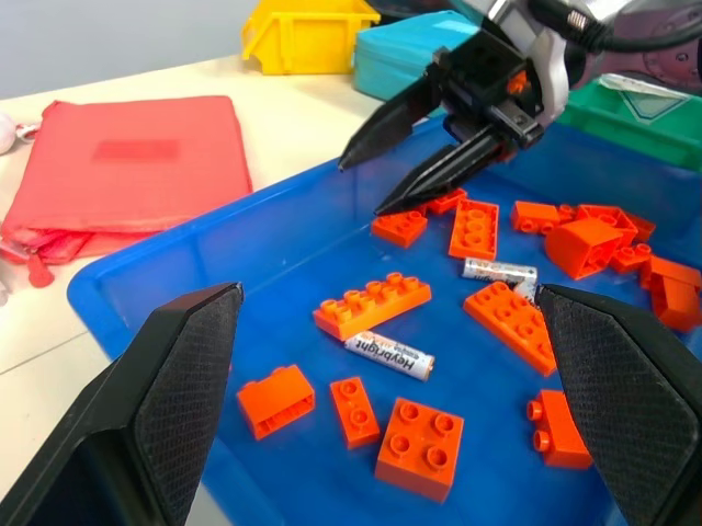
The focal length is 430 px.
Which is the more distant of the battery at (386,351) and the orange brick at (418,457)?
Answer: the battery
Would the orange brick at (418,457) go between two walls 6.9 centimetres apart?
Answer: yes
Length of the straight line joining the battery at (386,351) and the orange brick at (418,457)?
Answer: 5.9 centimetres
